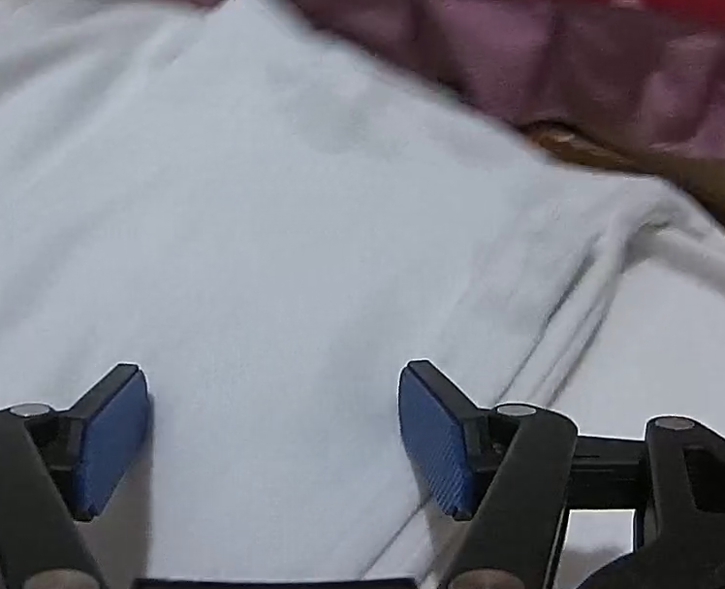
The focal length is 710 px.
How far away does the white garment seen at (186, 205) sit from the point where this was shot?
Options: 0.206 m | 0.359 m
0.206 m
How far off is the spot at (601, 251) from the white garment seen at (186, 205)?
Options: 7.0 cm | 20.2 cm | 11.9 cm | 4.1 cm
11.9 cm
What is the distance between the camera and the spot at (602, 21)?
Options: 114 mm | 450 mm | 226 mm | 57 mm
226 mm
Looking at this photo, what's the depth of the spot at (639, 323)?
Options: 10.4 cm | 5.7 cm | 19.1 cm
19.1 cm
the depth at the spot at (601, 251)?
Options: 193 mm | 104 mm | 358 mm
193 mm
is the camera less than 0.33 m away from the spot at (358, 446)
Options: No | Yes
Yes
